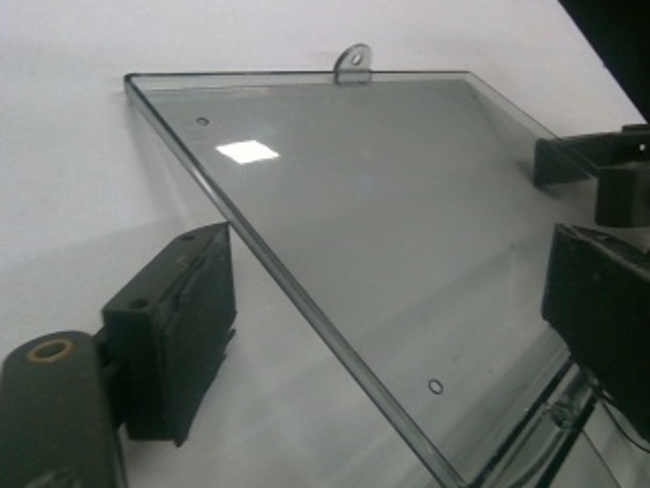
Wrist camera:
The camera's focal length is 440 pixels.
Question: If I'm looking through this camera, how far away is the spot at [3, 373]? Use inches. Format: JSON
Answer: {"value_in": 2.1}

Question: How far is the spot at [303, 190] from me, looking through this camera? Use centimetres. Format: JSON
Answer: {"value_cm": 14.1}

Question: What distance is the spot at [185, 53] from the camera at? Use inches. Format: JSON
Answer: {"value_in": 5.6}

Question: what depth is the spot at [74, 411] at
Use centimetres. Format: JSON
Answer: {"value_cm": 4.8}

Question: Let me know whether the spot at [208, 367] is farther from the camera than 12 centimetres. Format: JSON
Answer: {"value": false}

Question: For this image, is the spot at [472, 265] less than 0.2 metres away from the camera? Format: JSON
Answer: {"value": true}

